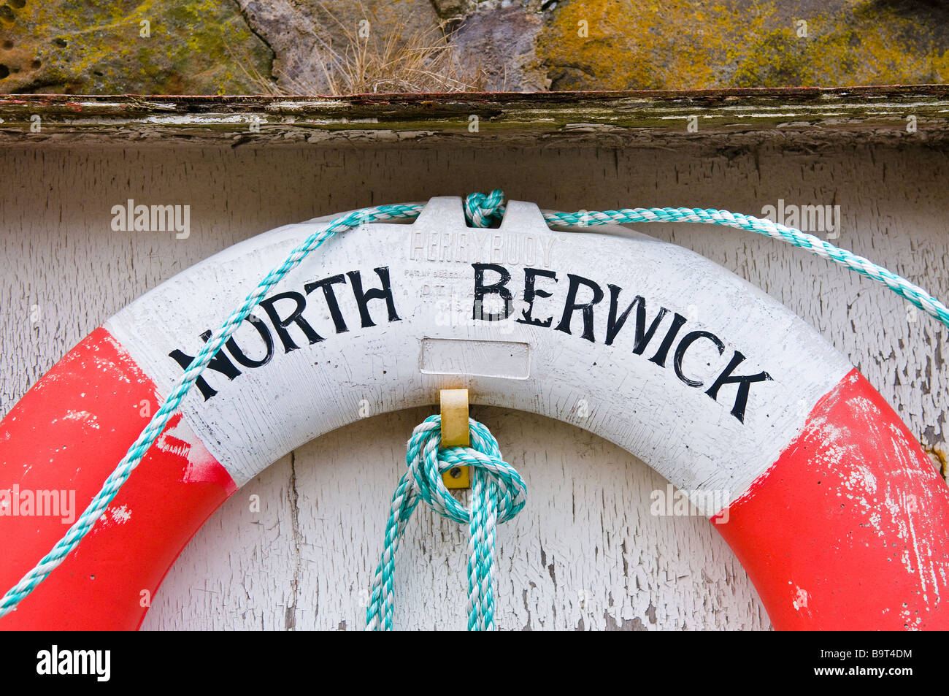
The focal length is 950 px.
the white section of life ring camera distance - 65.3 centimetres
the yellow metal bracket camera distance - 65.2 centimetres
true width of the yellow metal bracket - 2.0 centimetres
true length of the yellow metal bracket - 6.7 centimetres
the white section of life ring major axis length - 50.6 centimetres
